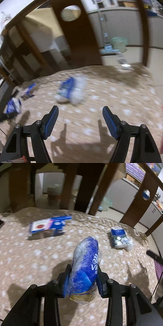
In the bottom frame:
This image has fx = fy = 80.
From the lens, the crumpled blue wrapper at pixel (x=85, y=263) is about four inches away.
As far as I can tell, the blue box at pixel (x=48, y=226) is eight inches from the camera.
Pixel (x=125, y=194) is more remote from the camera than the desk at pixel (x=21, y=260) by thirty-seven inches.
From where the picture was taken, pixel (x=94, y=299) is about six inches away.
Relative to the camera, pixel (x=27, y=239) sits at a depth of seven inches.
The blue box at pixel (x=48, y=226) and the desk at pixel (x=21, y=260) sit about five inches from each other.
From the lens, pixel (x=88, y=288) is about three inches away.
As far as I can tell, pixel (x=78, y=266) is four inches from the camera.
